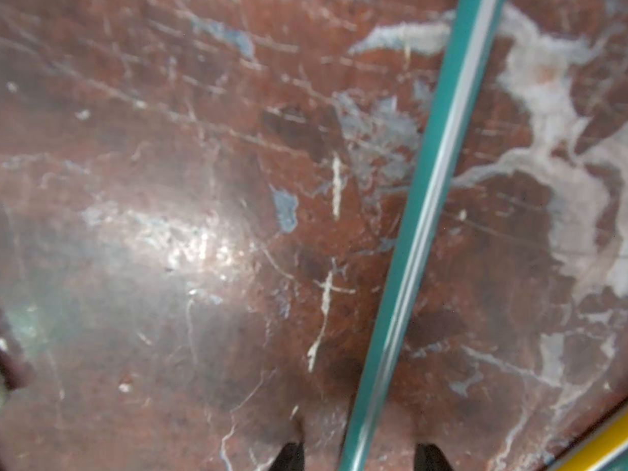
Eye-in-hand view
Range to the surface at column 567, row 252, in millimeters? 71 mm
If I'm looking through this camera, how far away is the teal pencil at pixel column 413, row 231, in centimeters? 7.0 cm
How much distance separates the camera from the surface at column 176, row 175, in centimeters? 7.2 cm
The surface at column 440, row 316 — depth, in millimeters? 79 mm
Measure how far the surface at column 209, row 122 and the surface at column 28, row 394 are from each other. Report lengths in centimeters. 8.5 cm
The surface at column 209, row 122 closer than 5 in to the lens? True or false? True
